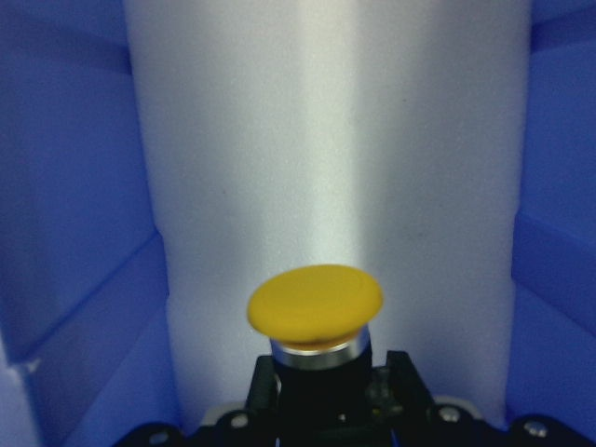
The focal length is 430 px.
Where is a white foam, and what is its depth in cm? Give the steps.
Pixel: (331, 130)
Edges: (155, 214), (513, 214)
Size in the image = 513 - 155 = 358 px
True size ≈ 17.0 cm
Distance from the camera = focal length × true size / size in the image = 430 × 17.0 / 358 = 20.4 cm
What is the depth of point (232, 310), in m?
0.22
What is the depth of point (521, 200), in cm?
20.3
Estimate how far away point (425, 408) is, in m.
0.12
